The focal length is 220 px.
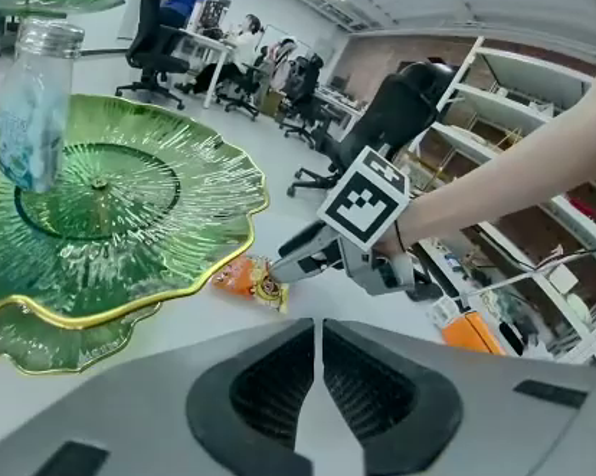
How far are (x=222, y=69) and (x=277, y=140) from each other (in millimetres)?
1187

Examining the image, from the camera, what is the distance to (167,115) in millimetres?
159

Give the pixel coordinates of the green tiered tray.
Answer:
(71,214)

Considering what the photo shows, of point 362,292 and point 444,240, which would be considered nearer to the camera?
point 362,292

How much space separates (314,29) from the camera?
352.6cm

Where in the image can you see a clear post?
[35,121]

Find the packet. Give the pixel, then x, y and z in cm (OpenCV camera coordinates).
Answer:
[251, 279], at (-6.0, 5.4, 27.9)

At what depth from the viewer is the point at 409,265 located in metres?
0.259

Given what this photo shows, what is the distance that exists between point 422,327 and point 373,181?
356 millimetres

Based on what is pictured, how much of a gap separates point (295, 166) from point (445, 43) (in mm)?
2836

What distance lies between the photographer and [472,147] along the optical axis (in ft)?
3.961

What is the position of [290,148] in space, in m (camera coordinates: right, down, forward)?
(-0.101, -1.009, 2.333)

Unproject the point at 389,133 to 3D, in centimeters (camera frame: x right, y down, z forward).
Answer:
(53.3, -61.5, 111.4)

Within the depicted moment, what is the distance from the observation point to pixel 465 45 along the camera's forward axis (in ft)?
5.399

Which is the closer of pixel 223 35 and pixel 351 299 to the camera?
pixel 351 299

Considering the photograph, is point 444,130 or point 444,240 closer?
point 444,130

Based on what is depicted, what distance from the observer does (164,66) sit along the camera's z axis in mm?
1410

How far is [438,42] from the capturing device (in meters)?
1.993

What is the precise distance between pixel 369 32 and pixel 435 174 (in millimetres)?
4267

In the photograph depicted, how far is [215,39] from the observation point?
173.6 centimetres
